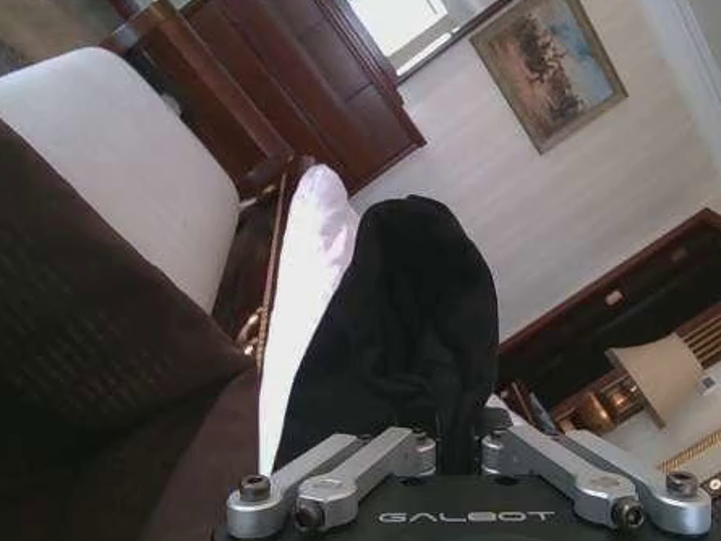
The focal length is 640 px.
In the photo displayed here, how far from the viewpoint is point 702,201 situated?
3.912 metres

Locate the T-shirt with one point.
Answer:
[407, 323]

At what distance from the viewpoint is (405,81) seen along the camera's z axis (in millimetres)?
3484

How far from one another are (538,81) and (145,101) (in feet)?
8.794

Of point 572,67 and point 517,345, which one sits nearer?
point 572,67

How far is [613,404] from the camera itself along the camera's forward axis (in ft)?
9.593

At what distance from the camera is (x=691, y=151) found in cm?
377.6

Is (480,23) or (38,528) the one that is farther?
(480,23)

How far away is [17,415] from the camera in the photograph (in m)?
0.552

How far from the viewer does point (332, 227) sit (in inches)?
52.54

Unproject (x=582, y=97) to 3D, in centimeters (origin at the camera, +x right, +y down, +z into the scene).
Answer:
(128.3, -99.7, 359.7)

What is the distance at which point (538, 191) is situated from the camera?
382.2 cm

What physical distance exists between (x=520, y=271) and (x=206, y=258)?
3.114 m

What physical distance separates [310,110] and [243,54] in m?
0.386

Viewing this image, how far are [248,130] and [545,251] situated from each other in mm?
2773

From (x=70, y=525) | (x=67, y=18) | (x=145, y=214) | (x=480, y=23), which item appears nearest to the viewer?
(x=70, y=525)

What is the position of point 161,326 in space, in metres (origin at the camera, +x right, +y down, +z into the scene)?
(-0.158, 0.045, 0.526)

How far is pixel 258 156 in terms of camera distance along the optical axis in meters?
1.673
